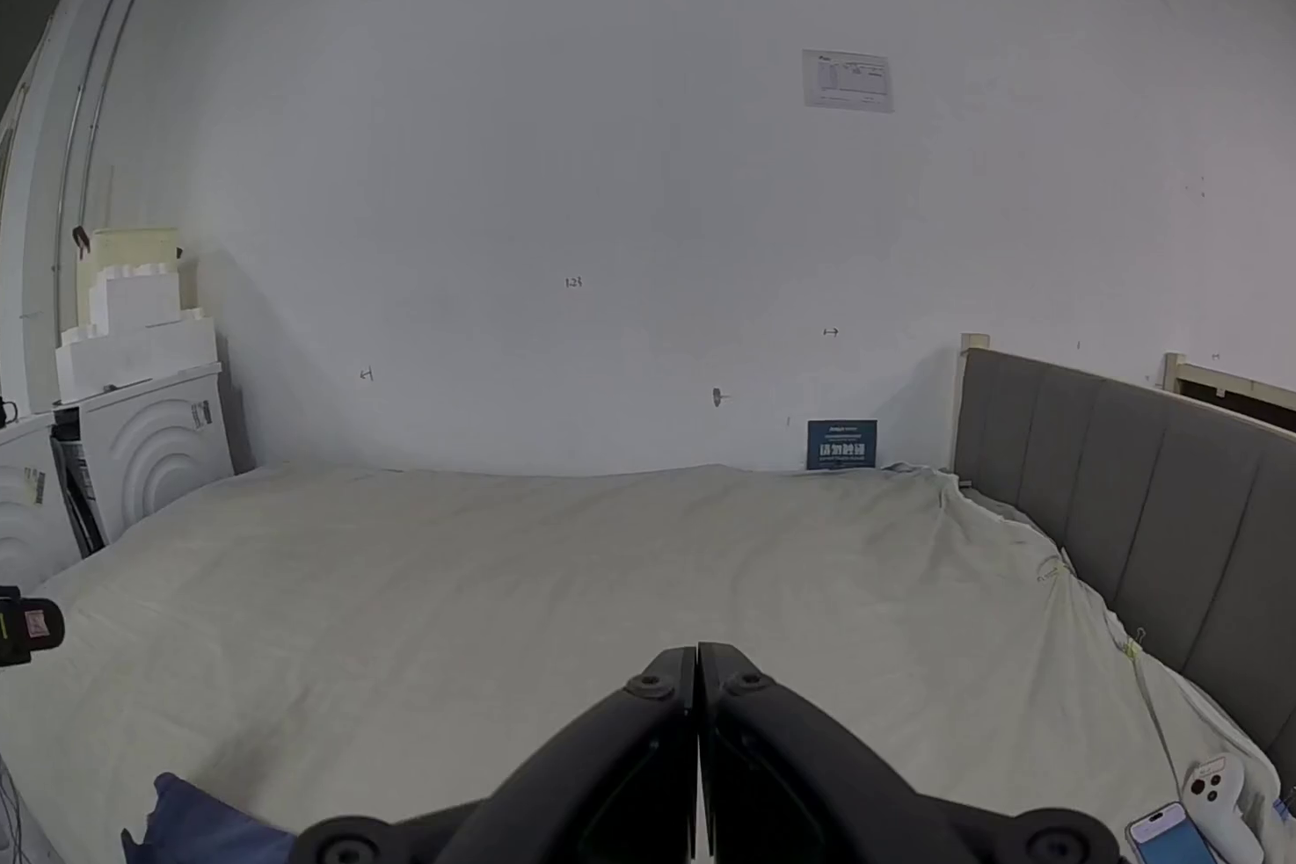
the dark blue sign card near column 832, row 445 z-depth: 123 centimeters
